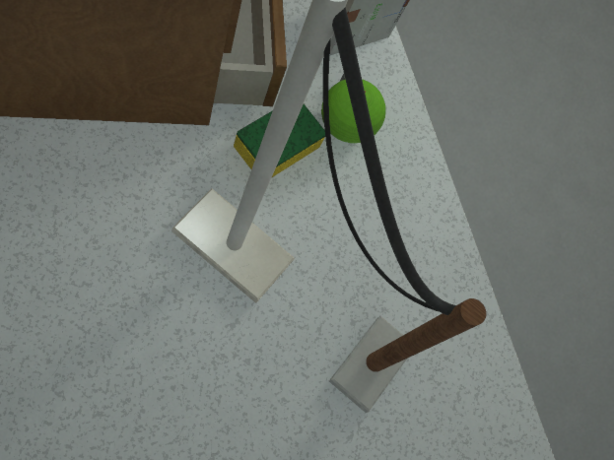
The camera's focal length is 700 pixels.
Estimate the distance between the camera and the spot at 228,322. 0.740 metres.
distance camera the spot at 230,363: 0.726 metres.
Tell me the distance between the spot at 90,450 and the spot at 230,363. 0.157 metres.
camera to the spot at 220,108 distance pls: 0.822 metres.
